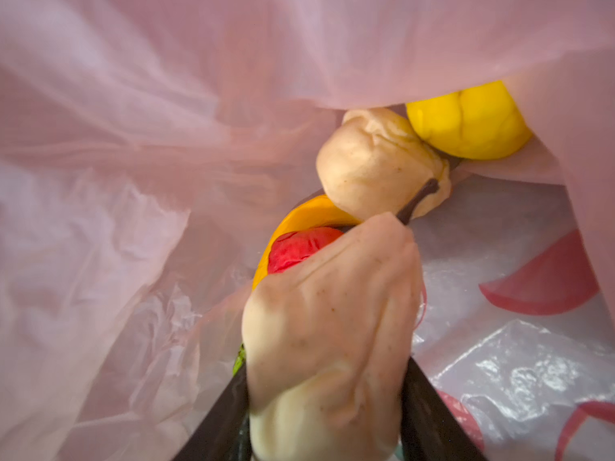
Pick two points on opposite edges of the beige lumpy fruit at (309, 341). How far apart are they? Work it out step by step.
Actual size ≈ 5.1 cm
Edge pixels: (242, 341), (411, 341)
Size in pixels = 411 - 242 = 169 px
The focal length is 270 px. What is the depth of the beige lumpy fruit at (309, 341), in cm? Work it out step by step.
Depth = focal length * actual size / size in pixels = 270 * 5.1 / 169 = 8.1 cm
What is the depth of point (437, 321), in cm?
17.7
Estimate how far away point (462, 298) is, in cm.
16.9
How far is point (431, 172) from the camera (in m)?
0.148
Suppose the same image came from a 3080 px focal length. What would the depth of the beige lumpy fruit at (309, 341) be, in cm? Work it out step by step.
Depth = focal length * actual size / size in pixels = 3080 * 5.1 / 169 = 92.9 cm
